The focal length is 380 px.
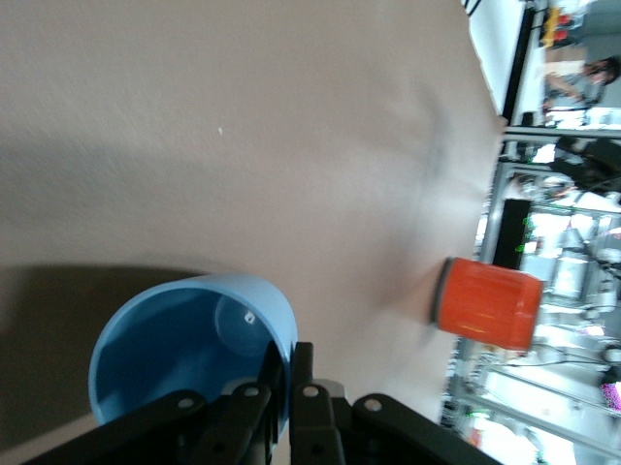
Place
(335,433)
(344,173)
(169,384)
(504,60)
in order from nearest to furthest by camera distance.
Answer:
(335,433)
(169,384)
(344,173)
(504,60)

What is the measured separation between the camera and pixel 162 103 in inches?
7.36

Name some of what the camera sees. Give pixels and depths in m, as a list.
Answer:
- cup [184, 349]: 0.196 m

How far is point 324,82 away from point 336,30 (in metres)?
0.044

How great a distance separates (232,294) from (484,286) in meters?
0.788

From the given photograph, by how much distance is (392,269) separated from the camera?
55.1 cm

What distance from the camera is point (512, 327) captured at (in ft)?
2.546

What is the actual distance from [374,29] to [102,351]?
0.357m

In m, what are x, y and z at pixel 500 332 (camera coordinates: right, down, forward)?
(0.396, 0.204, 0.792)

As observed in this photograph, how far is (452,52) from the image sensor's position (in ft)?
1.974

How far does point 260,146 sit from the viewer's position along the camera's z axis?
25.5 cm

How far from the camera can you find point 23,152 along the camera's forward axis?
0.142m

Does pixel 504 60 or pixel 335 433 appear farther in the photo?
pixel 504 60

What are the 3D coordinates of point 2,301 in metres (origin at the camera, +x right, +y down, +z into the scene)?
(-0.121, 0.025, 0.145)

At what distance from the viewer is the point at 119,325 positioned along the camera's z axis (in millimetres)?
144

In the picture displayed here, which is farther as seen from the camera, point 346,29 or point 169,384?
point 346,29

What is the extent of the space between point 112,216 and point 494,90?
108.5 centimetres

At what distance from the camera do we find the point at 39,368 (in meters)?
0.162
